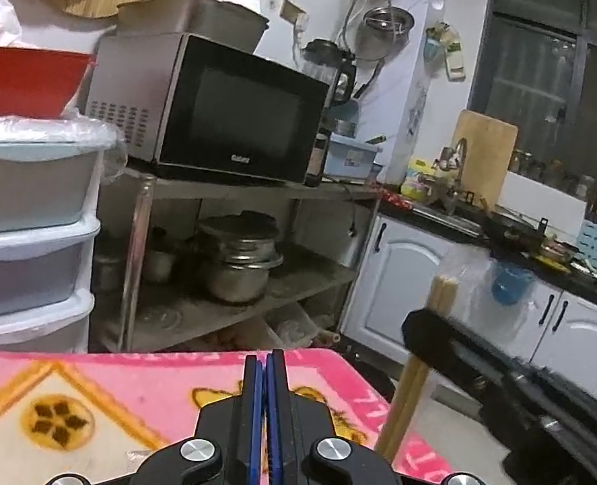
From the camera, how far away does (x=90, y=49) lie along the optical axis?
84.6 centimetres

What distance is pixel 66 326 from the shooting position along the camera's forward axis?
0.678 meters

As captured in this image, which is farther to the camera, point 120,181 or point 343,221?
point 343,221

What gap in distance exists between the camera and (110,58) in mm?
810

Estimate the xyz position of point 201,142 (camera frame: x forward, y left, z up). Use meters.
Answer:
(0.783, 0.186, 0.197)

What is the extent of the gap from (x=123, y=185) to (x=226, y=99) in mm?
264

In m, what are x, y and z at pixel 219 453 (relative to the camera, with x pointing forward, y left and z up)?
(0.073, 0.015, -0.041)

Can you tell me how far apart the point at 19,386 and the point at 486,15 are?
97.42 inches

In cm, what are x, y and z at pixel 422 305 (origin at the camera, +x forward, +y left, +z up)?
(165.7, -51.7, -25.2)

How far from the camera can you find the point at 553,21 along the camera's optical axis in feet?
5.877

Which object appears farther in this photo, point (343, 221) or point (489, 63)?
point (489, 63)

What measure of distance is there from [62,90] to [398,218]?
1363 millimetres

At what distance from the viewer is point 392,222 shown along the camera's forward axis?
5.548 ft

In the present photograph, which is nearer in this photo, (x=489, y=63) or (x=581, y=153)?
(x=581, y=153)

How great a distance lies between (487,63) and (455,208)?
0.896 metres

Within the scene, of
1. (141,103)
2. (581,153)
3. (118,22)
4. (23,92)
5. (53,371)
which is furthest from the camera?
(581,153)

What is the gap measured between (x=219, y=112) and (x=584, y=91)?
207.6 centimetres

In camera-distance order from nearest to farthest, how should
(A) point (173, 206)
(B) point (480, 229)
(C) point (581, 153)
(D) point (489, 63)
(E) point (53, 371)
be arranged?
(E) point (53, 371)
(A) point (173, 206)
(B) point (480, 229)
(C) point (581, 153)
(D) point (489, 63)

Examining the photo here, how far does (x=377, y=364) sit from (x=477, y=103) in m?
1.470

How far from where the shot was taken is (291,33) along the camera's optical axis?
1.458 m

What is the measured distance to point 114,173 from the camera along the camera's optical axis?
71.1cm

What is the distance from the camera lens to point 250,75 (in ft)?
2.626

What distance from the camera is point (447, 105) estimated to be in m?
2.038
